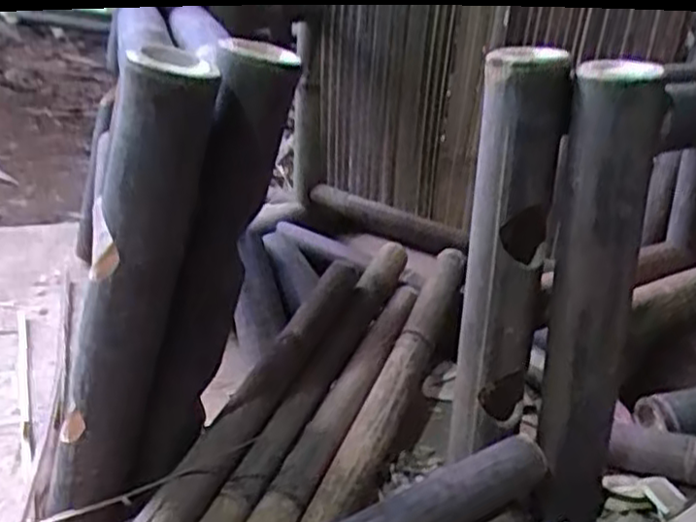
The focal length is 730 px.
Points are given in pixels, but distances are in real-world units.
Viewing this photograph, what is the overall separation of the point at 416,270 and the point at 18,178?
49.10 inches

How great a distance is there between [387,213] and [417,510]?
2.299 ft

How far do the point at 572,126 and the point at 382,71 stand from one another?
588 mm

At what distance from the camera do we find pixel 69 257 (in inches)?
47.71

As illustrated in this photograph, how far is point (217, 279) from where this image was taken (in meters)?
0.67

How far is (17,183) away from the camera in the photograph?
1901 millimetres

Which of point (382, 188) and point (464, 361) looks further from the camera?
point (382, 188)

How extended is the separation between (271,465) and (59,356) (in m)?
0.39

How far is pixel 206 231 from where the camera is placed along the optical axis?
24.18 inches

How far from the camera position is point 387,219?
130.5 cm

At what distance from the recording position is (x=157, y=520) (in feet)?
2.19

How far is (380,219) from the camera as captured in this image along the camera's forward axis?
1.32 metres

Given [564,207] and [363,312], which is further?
[363,312]

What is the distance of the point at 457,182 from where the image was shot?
123.7 centimetres

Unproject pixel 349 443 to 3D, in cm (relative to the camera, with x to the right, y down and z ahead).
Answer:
(0.2, 20.4, 81.2)

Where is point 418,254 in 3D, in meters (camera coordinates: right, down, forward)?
(0.123, -0.011, 1.277)

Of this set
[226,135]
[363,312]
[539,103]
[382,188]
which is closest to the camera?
[226,135]

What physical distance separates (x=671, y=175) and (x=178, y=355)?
0.66m

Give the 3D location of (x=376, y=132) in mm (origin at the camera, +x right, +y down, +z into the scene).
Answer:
(48, -221, 1257)

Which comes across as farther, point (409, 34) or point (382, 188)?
point (382, 188)

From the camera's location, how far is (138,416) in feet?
2.49

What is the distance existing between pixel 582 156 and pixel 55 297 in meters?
0.82

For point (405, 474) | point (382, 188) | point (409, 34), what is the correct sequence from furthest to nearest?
point (382, 188), point (409, 34), point (405, 474)
